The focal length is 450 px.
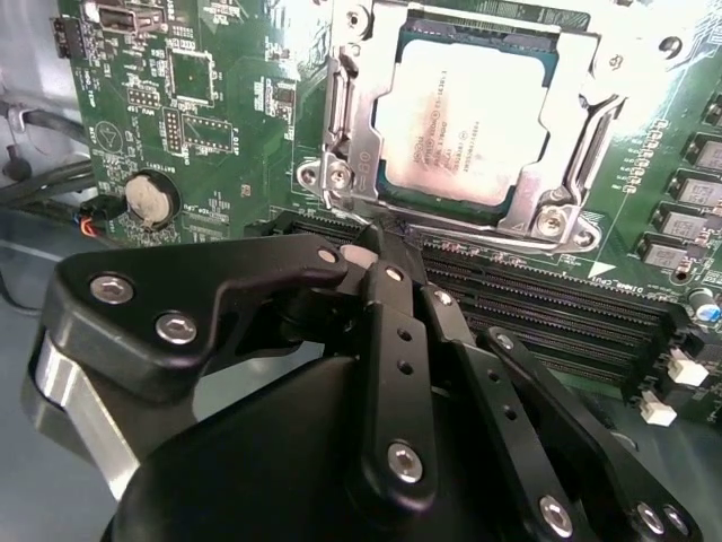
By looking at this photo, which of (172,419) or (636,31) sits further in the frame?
(636,31)

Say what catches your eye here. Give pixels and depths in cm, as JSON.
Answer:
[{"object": "cpu cover", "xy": [351, 124], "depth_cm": 13.9}, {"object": "thin metal locking lever", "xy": [586, 147], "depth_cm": 12.4}]

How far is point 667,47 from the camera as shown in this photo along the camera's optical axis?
0.11 m

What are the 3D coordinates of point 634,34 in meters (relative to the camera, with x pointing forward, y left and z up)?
(0.111, -0.069, 0.059)

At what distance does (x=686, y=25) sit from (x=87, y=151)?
8.81 inches

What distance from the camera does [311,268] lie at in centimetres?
10.3

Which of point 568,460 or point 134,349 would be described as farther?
point 568,460

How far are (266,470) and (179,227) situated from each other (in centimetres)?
14.9

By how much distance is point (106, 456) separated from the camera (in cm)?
6.5

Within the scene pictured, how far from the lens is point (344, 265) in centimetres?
11.3

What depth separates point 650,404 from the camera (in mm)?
148

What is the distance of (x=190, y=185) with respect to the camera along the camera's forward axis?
0.18 meters

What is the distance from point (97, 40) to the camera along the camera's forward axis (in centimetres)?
15.5

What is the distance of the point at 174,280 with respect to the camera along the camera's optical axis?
3.09 inches

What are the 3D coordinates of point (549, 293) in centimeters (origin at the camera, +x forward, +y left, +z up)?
(15.5, -6.6, -0.8)

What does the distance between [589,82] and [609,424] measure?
120mm

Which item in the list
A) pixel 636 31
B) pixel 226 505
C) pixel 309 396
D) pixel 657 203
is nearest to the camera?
pixel 226 505
